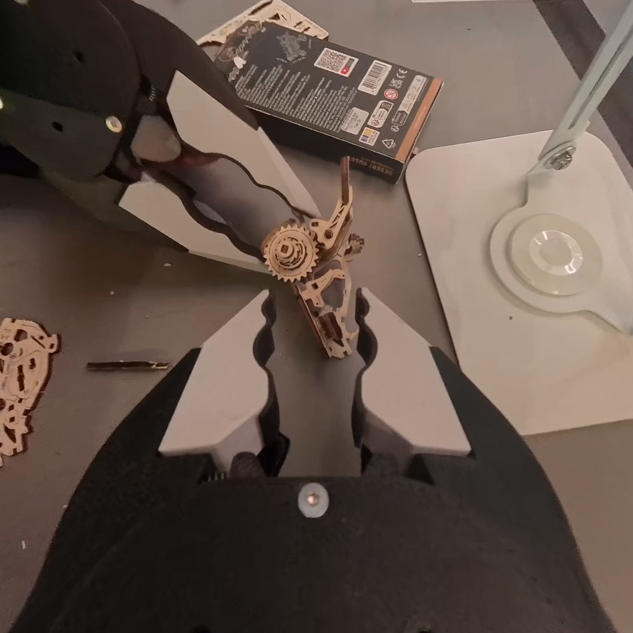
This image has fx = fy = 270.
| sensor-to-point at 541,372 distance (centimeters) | 17.6 |
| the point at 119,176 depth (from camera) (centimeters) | 14.4 |
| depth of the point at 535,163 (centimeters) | 21.8 |
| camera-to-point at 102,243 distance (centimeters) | 21.5 |
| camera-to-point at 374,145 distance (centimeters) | 20.3 |
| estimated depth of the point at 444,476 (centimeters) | 5.7 |
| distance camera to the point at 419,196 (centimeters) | 21.4 |
